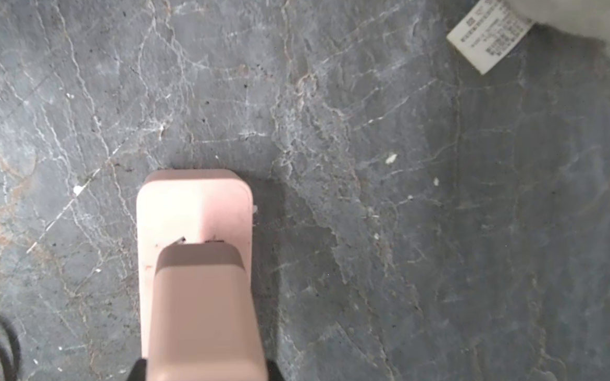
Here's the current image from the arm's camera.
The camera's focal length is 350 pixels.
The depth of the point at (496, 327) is 0.228 m.
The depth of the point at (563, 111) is 0.205 m.
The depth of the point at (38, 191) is 0.125 m.
